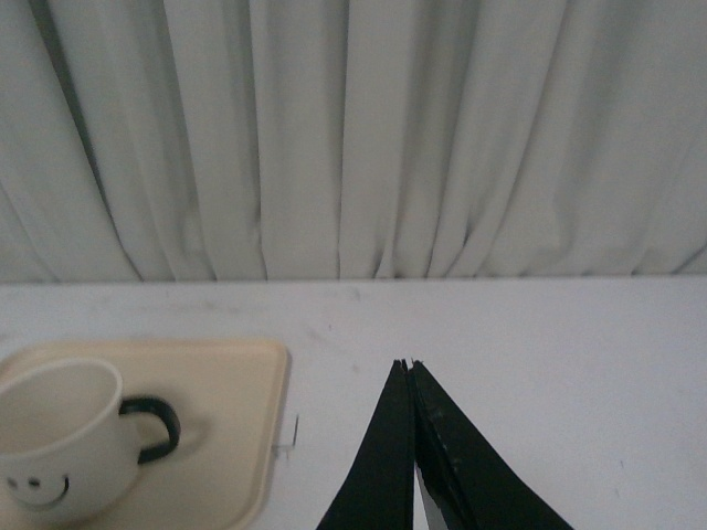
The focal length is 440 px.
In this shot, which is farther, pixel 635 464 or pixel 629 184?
pixel 629 184

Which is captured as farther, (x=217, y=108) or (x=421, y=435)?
(x=217, y=108)

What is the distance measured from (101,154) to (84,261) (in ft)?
0.555

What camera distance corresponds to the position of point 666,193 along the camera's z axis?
0.541 meters

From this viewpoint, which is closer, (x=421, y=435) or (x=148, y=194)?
(x=421, y=435)

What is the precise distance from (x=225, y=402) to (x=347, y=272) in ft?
0.832

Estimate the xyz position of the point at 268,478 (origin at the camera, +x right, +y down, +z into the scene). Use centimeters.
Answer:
(-7.1, 17.3, 36.3)

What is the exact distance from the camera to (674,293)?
60.2 centimetres

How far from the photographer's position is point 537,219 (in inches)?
22.20

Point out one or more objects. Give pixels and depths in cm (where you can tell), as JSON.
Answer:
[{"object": "mug", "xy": [66, 437]}, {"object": "plate", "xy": [238, 442], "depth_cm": 39.4}]

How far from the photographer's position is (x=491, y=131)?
0.484 m

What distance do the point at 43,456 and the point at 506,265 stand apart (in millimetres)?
551

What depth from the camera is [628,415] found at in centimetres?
42.5

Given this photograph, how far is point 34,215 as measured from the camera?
1.779 ft

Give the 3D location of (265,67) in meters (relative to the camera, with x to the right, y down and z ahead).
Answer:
(-0.090, -0.207, 0.447)

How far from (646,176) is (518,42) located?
24.1 cm

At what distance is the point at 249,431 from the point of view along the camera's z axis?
1.331 feet

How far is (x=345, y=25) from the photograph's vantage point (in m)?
0.440
